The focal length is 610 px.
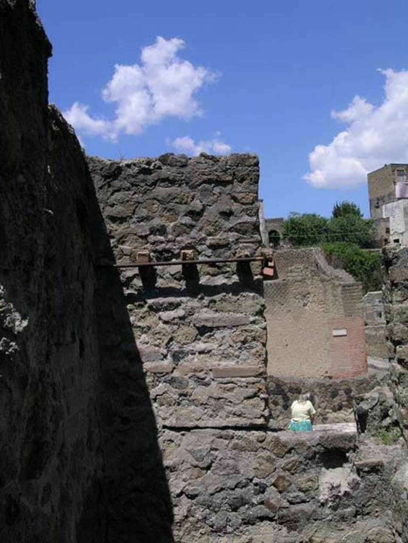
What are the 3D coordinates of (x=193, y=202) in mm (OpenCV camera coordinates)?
(-77, -513, 4508)

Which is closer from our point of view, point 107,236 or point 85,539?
point 85,539

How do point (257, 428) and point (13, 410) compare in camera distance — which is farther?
point (257, 428)

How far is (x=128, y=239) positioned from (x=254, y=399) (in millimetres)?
1482

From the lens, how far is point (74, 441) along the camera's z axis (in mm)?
3561

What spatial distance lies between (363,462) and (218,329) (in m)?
1.37

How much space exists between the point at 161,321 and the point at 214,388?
0.62 m

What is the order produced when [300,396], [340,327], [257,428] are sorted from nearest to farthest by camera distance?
[257,428], [300,396], [340,327]

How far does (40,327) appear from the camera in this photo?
2.67 meters

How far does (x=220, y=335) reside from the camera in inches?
173

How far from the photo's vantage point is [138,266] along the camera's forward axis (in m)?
4.42

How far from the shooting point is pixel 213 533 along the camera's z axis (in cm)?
427

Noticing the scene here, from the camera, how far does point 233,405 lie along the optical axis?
170 inches

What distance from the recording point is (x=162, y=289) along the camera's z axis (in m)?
4.44

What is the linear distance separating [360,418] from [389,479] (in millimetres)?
1032

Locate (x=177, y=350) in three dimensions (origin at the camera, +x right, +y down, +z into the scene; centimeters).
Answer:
(-19, 57, 439)

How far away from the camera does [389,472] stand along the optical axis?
423cm

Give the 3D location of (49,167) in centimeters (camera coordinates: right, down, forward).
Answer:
(-83, -56, 329)

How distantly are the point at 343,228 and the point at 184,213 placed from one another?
153 feet

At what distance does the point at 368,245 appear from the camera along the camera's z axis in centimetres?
4831

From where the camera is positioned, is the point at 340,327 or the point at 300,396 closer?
the point at 300,396

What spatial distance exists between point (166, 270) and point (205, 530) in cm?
186

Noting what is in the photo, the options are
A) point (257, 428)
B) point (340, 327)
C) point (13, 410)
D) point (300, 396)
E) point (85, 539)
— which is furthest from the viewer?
point (340, 327)
